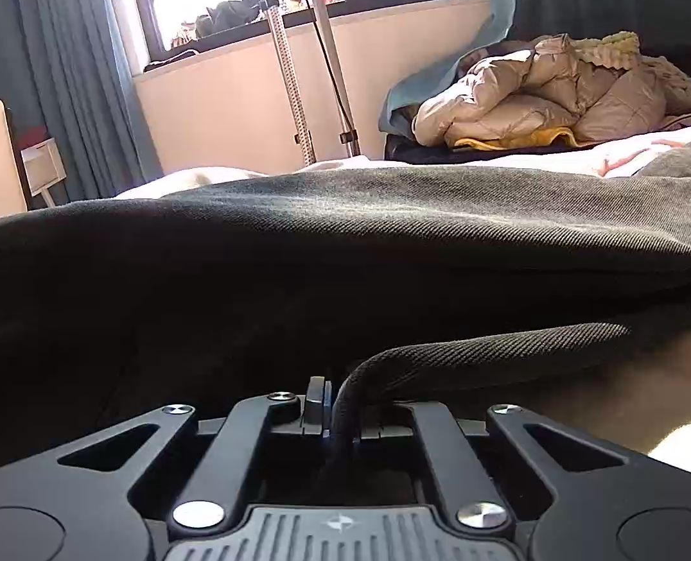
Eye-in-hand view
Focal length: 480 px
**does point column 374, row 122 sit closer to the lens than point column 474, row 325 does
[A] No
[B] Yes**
A

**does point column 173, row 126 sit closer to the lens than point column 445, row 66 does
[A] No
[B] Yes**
A

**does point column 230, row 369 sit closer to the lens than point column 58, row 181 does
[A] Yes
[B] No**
A

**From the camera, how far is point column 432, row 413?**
0.1 meters

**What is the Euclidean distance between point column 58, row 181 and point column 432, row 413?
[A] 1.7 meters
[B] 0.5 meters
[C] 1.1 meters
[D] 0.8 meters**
A

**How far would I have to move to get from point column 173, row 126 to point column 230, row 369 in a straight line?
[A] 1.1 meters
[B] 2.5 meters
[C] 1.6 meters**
C

